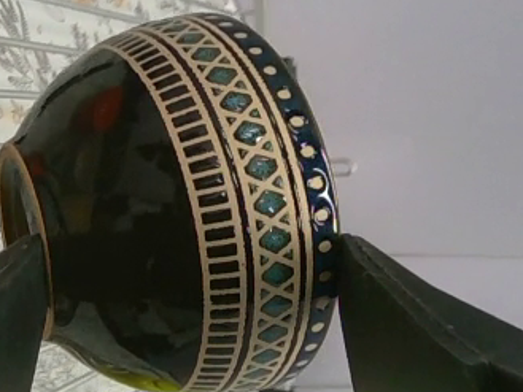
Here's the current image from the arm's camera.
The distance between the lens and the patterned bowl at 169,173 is 13.3 centimetres.
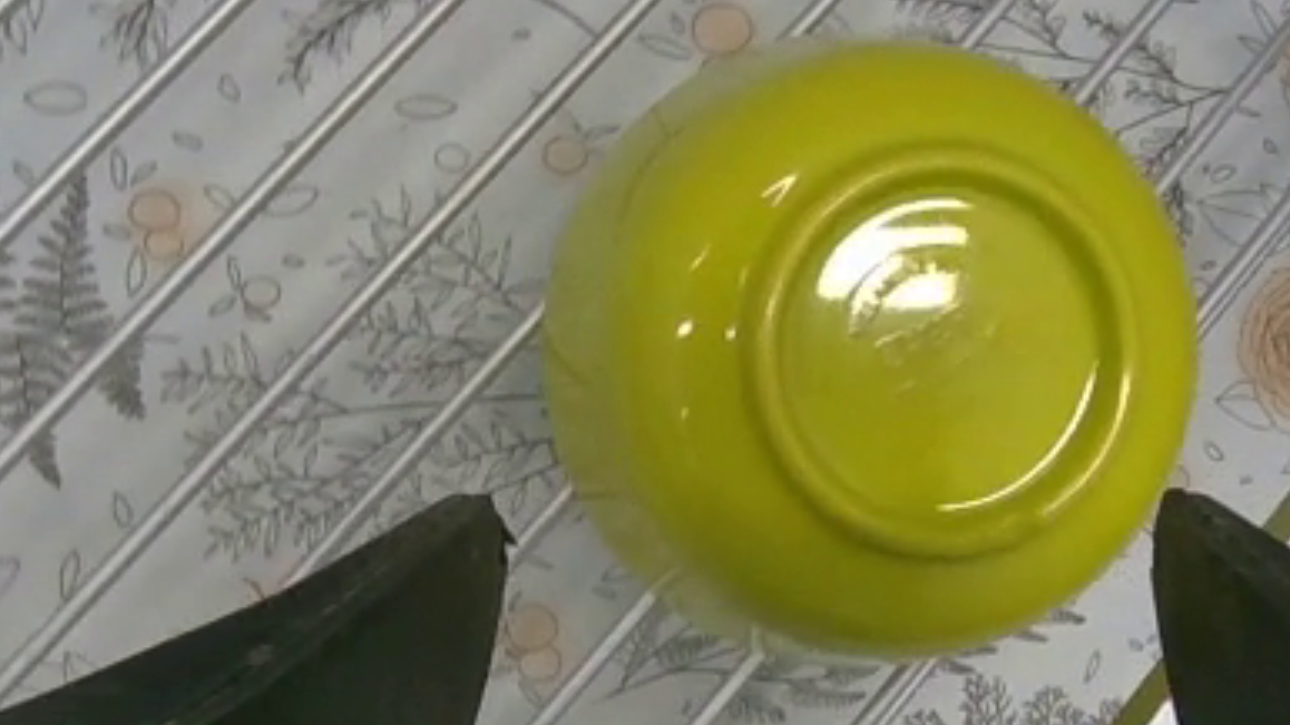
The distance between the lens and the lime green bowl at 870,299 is 18.3 centimetres.
